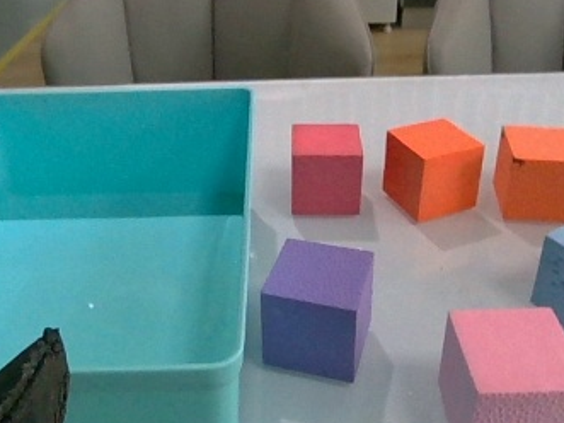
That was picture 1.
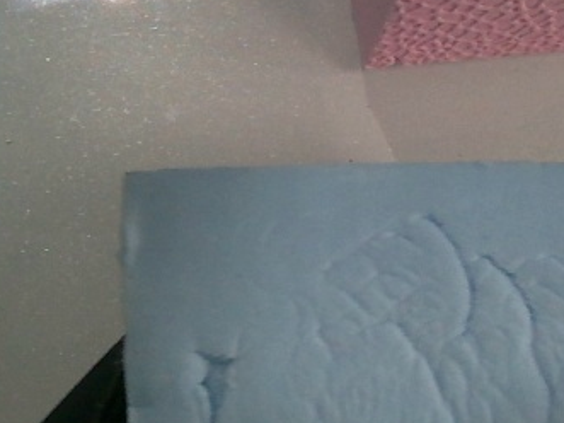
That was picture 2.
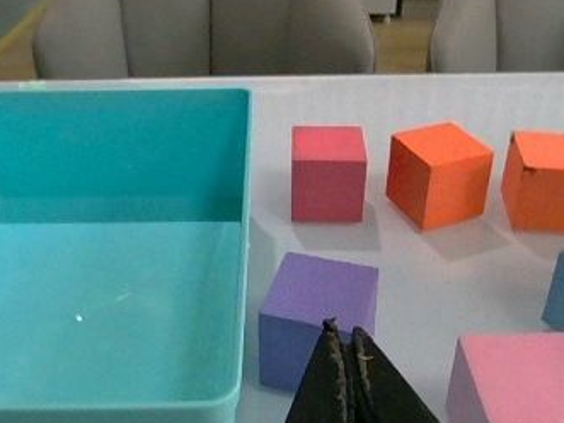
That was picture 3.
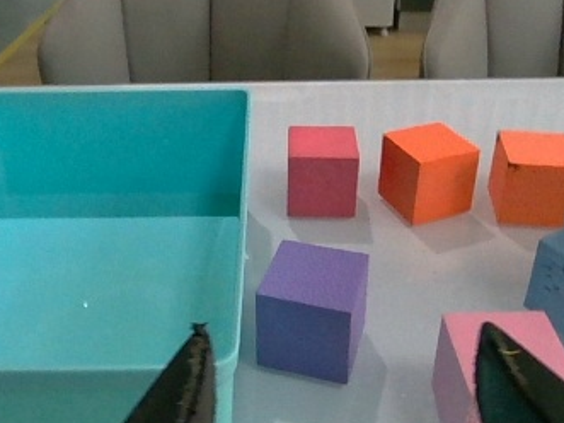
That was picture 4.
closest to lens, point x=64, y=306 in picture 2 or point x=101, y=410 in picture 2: Point x=101, y=410 in picture 2.
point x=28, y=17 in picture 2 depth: 149 mm.
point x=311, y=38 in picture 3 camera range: 947 mm.
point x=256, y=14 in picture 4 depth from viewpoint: 1013 mm.
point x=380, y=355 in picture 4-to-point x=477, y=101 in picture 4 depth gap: 367 mm.
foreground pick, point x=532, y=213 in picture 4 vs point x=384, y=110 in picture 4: Point x=532, y=213 in picture 4.
